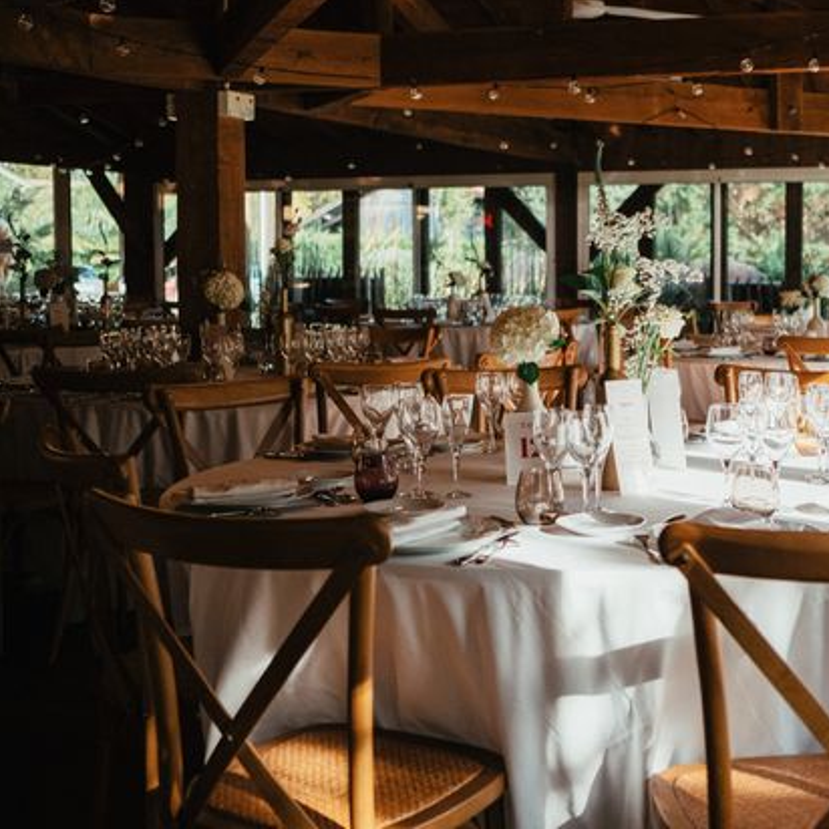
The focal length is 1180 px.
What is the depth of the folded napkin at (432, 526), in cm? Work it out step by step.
Opposite edges: (388, 531), (466, 514)
Actual span ≈ 15.9 cm
Span in the image = √((466 - 388)² + (531 - 514)²) = 80 px
Distance = focal length × actual span / span in the image = 1180 × 15.9 / 80 = 234.5 cm
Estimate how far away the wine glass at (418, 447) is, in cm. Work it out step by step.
Opposite edges: (417, 392), (426, 507)
Actual span ≈ 28.3 cm
Span in the image = √((426 - 417)² + (507 - 392)²) = 115 px
Distance = focal length × actual span / span in the image = 1180 × 28.3 / 115 = 290.4 cm
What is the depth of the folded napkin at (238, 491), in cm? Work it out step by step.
Opposite edges: (192, 499), (296, 488)
Actual span ≈ 24.7 cm
Span in the image = √((296 - 192)² + (499 - 488)²) = 105 px
Distance = focal length × actual span / span in the image = 1180 × 24.7 / 105 = 277.6 cm
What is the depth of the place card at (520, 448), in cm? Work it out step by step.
Opposite edges: (515, 411), (515, 485)
Actual span ≈ 18.0 cm
Span in the image = 485 - 411 = 74 px
Distance = focal length × actual span / span in the image = 1180 × 18.0 / 74 = 287.0 cm
